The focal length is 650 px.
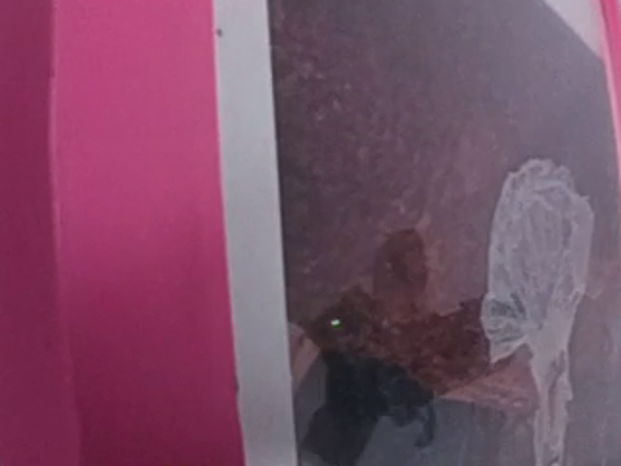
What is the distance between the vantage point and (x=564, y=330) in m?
0.234

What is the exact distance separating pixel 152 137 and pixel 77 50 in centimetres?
1.3

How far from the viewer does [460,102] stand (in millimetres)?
183

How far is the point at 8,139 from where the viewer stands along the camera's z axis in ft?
0.204

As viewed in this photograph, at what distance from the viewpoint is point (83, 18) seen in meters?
0.063

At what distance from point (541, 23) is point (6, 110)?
0.750 ft

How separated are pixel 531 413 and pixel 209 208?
0.563 feet

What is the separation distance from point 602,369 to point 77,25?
0.887 ft

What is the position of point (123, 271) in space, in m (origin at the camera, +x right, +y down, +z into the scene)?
(-0.019, 0.004, 0.066)

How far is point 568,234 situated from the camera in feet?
0.793

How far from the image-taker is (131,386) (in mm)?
65

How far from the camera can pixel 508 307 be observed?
0.199 metres

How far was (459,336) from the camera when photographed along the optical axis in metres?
0.174

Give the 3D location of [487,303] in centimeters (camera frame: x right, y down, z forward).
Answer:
(5.2, 2.1, 18.7)

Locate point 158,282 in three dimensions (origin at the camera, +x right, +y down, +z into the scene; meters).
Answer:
(-0.017, 0.005, 0.069)

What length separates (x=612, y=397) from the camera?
279mm

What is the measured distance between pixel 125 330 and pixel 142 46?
0.102ft

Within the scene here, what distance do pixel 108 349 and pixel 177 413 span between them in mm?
12
